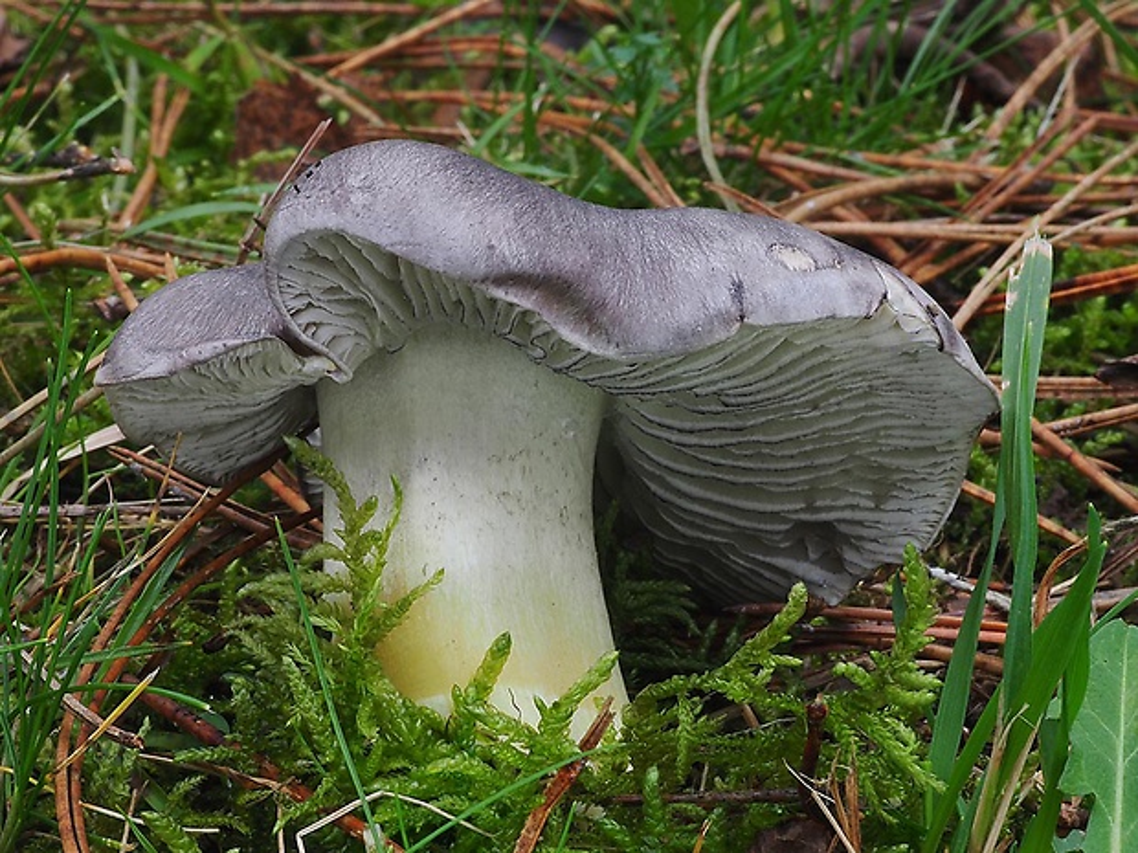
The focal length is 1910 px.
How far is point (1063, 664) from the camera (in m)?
0.174
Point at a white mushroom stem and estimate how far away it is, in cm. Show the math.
Pixel: (478, 512)
Edges: (423, 329), (533, 718)
Span in the image = sqrt((533 - 423)^2 + (718 - 329)^2) = 404 px
Physical span: about 4.5 cm
Distance from the camera = focal length * physical span / span in the image = 1910 * 4.5 / 404 = 21.3 cm
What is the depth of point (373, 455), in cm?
21.5
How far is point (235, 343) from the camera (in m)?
0.198
